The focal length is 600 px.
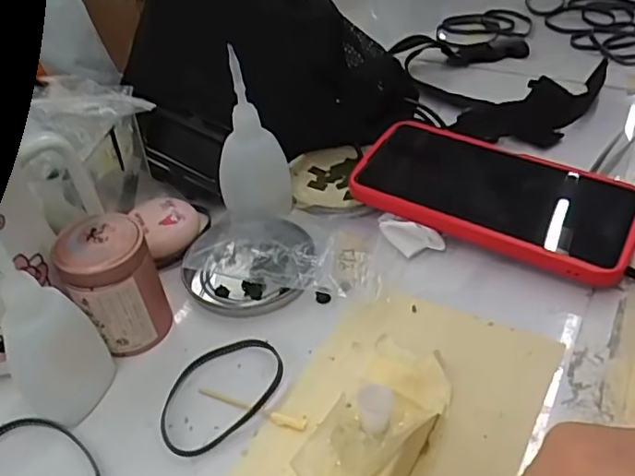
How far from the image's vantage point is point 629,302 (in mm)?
324

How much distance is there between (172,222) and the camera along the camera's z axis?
1.230 ft

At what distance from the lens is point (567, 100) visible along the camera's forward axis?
0.46m

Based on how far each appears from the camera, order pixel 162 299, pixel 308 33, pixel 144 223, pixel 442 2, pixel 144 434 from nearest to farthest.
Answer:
pixel 144 434
pixel 162 299
pixel 144 223
pixel 308 33
pixel 442 2

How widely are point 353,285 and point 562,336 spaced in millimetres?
113

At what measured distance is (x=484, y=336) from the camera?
316 mm

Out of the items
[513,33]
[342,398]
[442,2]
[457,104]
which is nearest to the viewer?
[342,398]

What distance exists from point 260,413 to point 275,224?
0.14 metres

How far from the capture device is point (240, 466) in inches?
10.75

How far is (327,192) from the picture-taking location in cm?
42.3

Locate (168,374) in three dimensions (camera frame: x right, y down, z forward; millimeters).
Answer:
(-79, 72, 317)

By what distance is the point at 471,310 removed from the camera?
33.4 centimetres

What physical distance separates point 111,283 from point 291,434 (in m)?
0.11

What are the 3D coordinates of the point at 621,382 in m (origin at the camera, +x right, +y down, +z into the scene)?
(0.146, 0.069, 0.288)

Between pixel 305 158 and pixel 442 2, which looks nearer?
pixel 305 158

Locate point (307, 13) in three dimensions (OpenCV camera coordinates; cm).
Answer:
(-0.7, -16.1, 42.9)

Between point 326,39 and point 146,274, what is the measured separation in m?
0.22

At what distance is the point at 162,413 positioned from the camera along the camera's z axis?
296 millimetres

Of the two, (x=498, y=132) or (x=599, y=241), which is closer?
(x=599, y=241)

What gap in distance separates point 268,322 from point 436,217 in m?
0.12

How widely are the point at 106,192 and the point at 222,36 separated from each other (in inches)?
5.57

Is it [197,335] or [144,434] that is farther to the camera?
[197,335]

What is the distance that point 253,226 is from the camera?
39.0 cm
